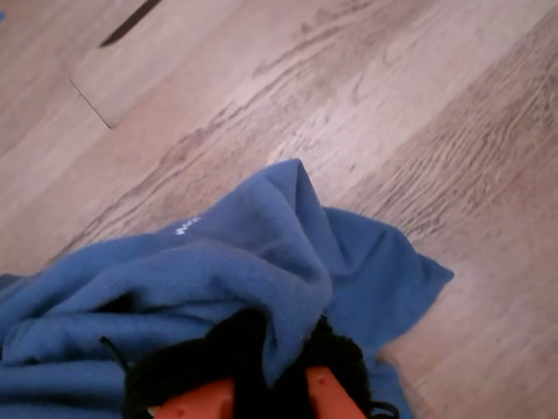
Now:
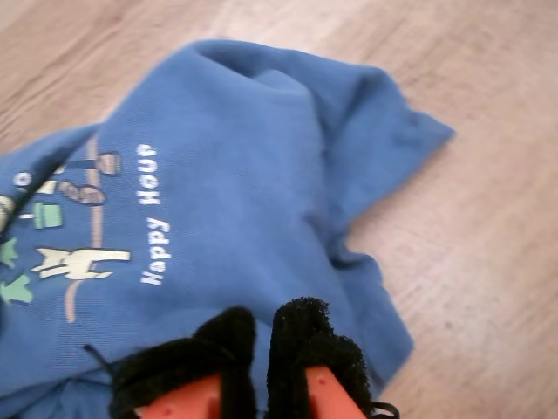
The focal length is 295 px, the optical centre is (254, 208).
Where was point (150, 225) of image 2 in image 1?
hidden
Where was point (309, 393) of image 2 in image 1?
on the gripper
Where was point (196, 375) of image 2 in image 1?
on the gripper
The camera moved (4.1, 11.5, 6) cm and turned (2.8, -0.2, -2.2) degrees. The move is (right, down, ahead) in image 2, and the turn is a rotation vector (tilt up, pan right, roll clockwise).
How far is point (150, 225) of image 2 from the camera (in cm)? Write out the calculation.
Same point in image 1: hidden, so can't triangulate
Estimated depth: about 15.8 cm
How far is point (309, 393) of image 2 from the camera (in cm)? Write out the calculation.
Same point in image 1: it moves with the camera, so can't triangulate
Estimated depth: about 7.4 cm
